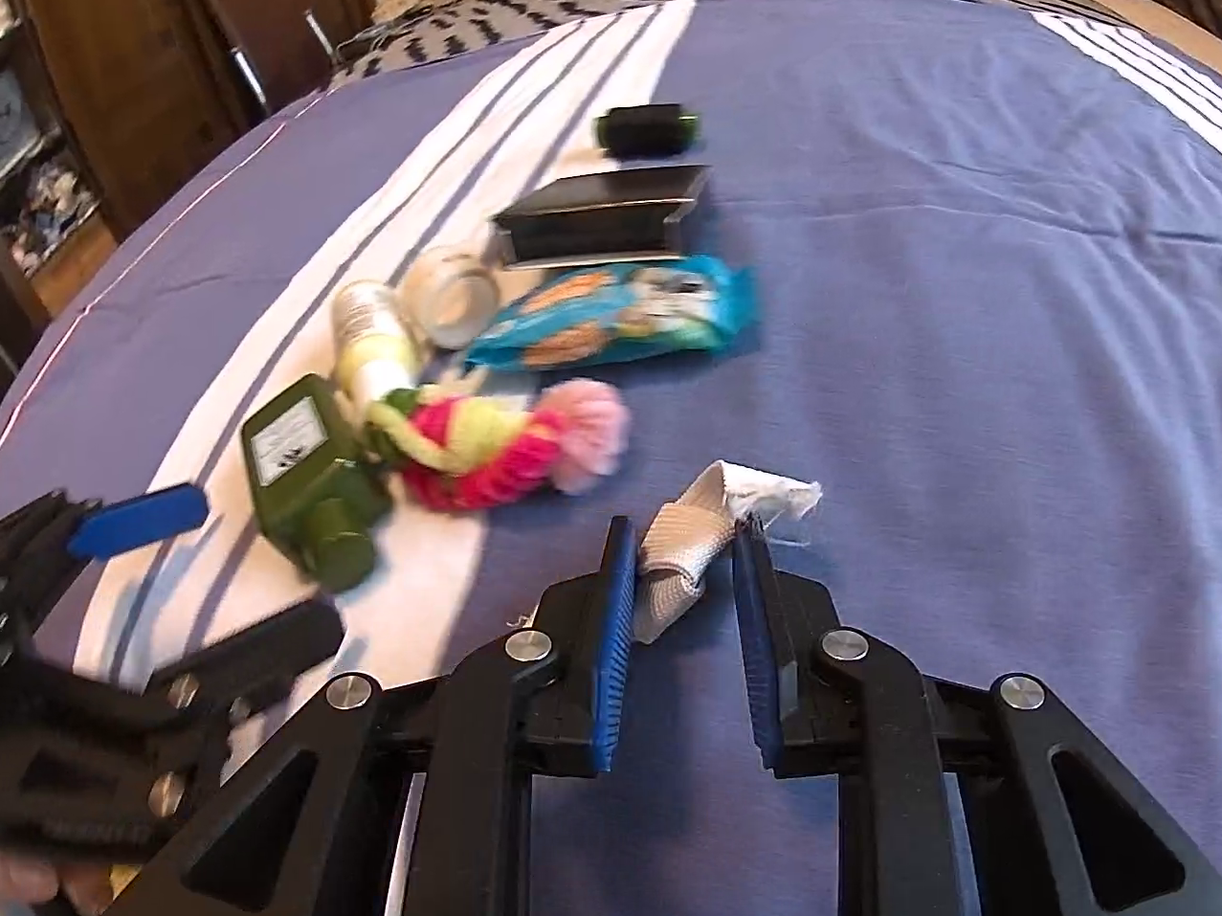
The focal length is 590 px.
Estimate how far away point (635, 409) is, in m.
0.173
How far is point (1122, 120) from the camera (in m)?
0.314
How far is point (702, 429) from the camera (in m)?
0.163
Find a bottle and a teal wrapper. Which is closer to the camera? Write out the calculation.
Bottle: pixel (315, 486), depth ≈ 14.2 cm
Teal wrapper: pixel (608, 313), depth ≈ 17.4 cm
Compare the depths: 14.2 < 17.4
Answer: bottle
